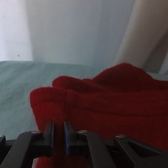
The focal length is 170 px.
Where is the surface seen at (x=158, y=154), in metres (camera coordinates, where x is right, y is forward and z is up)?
(0.039, 0.076, -0.035)

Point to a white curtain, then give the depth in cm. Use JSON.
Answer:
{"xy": [57, 0], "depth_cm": 28.0}

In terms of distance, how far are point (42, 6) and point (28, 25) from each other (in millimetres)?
54

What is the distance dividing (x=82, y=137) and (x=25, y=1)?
280 mm

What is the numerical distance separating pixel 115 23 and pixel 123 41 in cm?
3.8

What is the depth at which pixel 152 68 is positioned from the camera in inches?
14.11

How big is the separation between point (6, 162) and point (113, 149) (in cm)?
5.7

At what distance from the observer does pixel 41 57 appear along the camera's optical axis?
1.196ft

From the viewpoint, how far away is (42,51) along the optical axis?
35.6 centimetres

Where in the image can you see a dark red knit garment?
(148,114)

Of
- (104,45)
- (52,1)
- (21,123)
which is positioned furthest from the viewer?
(104,45)

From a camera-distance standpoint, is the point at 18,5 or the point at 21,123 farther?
the point at 18,5

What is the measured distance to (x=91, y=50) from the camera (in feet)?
1.162

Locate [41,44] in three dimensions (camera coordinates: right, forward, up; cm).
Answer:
(-8.8, 34.6, 8.3)

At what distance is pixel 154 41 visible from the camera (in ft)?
1.006

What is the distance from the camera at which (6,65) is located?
0.988 feet

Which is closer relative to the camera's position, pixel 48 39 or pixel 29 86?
pixel 29 86

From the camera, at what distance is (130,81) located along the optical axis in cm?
26.8

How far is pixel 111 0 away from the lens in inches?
10.96
